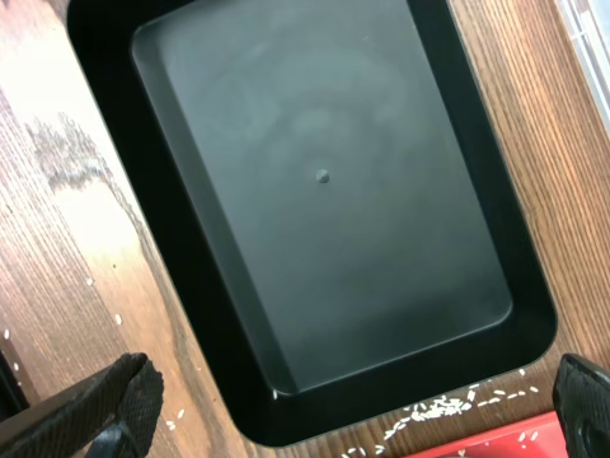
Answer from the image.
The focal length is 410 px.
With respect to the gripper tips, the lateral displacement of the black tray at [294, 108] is 0.04 metres left.
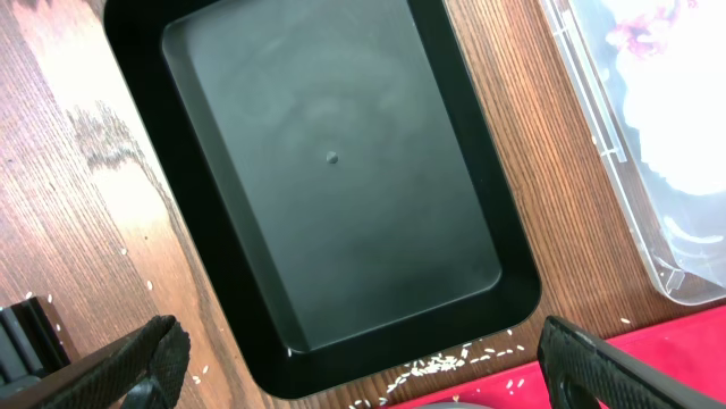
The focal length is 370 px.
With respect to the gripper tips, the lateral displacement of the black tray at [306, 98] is 0.04 metres left.
